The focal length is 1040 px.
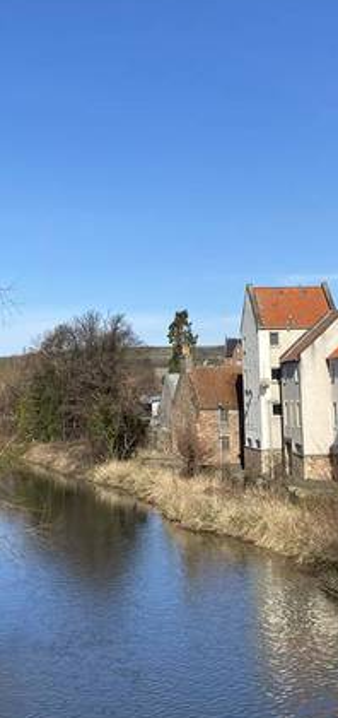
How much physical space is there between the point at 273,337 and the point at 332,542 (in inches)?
989

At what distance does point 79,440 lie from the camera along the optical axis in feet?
214

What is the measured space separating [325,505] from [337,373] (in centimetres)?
1639

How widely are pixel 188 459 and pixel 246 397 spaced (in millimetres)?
7136

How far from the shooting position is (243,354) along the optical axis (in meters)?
55.4

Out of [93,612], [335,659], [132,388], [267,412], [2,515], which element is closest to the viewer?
[335,659]

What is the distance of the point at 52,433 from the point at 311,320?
23.8 m

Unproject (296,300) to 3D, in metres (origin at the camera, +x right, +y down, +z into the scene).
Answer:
(6.34, -2.93, 51.88)

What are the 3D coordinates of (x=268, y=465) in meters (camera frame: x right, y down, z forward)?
(4.65, 4.93, 49.35)

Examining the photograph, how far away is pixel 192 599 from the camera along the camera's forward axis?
82.7 ft

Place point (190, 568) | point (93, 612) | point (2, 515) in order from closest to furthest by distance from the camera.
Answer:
point (93, 612), point (190, 568), point (2, 515)

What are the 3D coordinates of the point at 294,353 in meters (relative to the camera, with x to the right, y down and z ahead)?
(5.62, -0.27, 46.84)

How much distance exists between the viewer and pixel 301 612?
910 inches

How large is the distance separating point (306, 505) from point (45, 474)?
30.9 meters

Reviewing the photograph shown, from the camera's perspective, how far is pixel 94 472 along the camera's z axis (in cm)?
5424

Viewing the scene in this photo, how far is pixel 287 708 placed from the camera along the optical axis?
16.8m

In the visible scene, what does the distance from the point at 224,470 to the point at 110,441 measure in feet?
31.0

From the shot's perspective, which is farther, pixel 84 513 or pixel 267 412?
pixel 267 412

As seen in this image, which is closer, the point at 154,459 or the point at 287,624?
the point at 287,624

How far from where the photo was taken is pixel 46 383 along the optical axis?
68.4 meters

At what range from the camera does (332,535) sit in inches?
1029

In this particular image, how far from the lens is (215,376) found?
57765 mm
